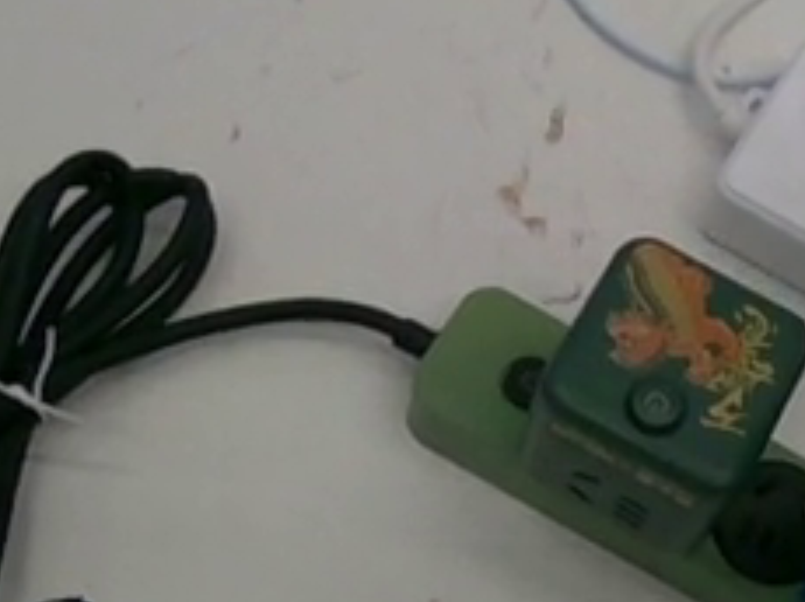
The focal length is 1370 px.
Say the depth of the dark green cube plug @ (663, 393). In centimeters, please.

33.0

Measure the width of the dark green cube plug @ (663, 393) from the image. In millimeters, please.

55

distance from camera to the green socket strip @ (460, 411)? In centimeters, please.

39.2

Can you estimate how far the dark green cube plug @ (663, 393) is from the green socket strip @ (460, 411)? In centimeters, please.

8.2

